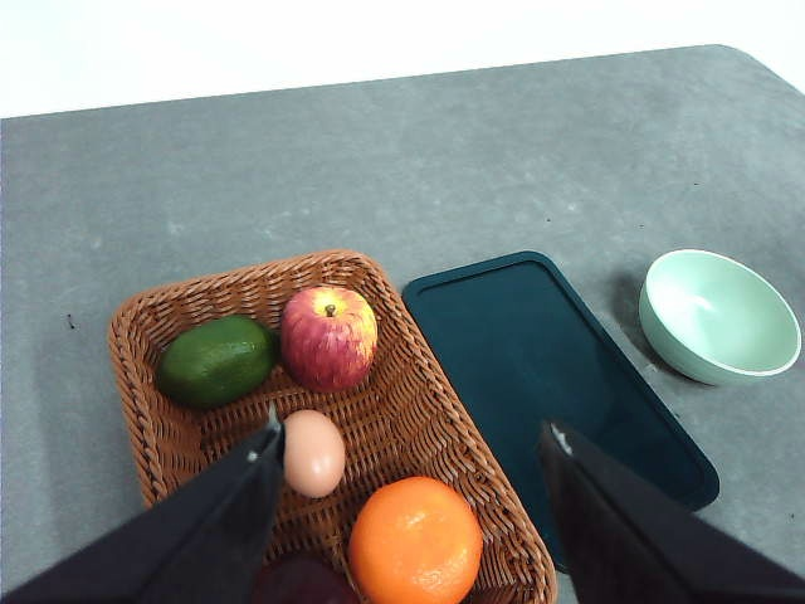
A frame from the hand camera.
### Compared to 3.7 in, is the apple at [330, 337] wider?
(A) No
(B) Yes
(A)

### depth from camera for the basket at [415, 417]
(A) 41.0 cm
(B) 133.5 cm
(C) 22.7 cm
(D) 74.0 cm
(A)

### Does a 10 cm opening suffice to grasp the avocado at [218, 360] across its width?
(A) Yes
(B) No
(A)

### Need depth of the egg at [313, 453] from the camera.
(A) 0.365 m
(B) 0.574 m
(A)

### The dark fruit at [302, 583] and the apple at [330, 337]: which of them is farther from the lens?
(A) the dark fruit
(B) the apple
(B)

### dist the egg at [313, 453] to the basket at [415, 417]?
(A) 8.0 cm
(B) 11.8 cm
(A)

